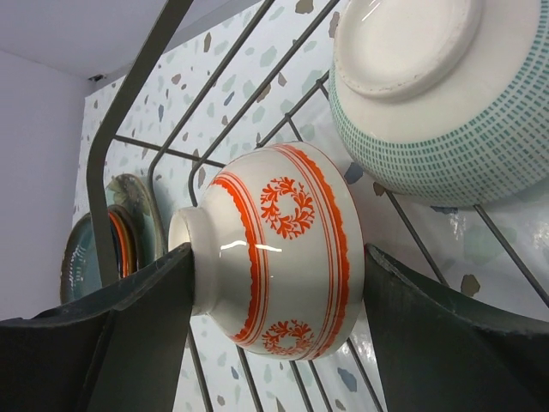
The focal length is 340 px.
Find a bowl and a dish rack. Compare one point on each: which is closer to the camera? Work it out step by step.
Bowl: at (273, 233), depth ≈ 12.2 cm
Dish rack: at (170, 17), depth ≈ 15.5 cm
Comparison: 12.2 < 15.5
Closer: bowl
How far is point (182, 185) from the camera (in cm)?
34.9
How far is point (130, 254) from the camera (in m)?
0.343
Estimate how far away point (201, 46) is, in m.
0.346
